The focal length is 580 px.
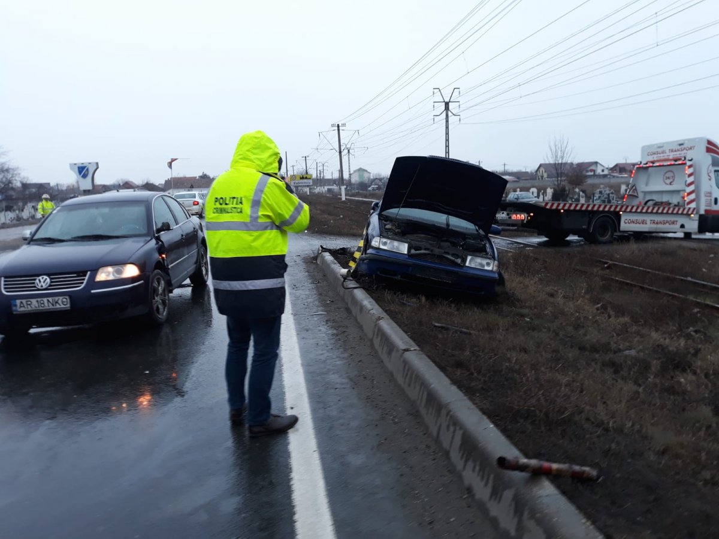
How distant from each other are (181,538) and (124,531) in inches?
12.3

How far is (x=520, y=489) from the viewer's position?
8.83 ft

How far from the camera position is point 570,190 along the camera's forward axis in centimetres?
5266

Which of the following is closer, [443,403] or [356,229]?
[443,403]

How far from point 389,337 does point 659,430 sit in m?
2.36

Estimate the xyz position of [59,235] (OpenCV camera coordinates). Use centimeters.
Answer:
(-365, -41, 707)

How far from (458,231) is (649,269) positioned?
5802mm

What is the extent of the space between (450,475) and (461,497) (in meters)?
0.23

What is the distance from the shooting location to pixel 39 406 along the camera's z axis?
4598mm

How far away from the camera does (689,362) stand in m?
5.32

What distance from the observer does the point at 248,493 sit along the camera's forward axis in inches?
128

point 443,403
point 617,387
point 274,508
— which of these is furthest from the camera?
point 617,387

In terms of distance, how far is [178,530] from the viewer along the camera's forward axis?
9.51 ft

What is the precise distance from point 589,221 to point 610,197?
9.14 meters

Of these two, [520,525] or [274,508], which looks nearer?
[520,525]

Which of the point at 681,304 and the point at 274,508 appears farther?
the point at 681,304

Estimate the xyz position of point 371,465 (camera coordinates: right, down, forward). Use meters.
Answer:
(0.07, 1.18, 3.51)

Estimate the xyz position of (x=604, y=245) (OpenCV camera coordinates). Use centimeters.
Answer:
(723, -70, 1717)

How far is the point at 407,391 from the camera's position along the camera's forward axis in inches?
177

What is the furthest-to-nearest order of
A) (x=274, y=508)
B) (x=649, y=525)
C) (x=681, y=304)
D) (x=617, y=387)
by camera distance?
(x=681, y=304) > (x=617, y=387) > (x=274, y=508) > (x=649, y=525)

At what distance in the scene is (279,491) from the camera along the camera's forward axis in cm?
325

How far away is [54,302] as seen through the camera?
5.91m

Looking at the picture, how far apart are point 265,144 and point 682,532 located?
3241 millimetres
